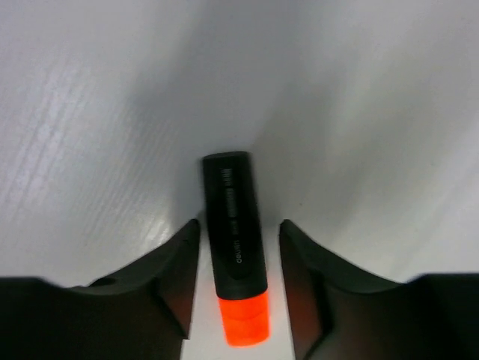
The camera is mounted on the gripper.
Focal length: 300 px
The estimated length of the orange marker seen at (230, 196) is 92 millimeters.
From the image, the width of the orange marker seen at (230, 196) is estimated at 24 millimeters.
